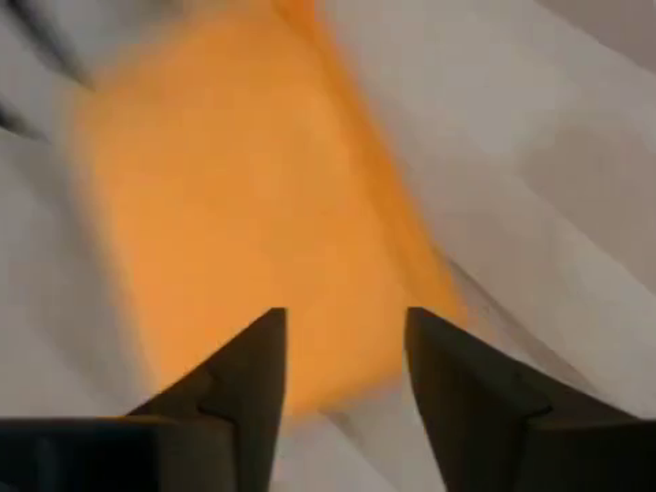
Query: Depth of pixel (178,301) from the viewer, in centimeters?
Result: 22.3 cm
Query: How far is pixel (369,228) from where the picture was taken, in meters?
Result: 0.212 m
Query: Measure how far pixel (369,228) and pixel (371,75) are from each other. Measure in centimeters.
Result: 7.7 cm
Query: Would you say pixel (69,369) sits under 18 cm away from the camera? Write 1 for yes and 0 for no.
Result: 0
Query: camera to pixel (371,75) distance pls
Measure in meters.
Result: 0.221 m
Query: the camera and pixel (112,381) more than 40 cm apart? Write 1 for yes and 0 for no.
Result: 0
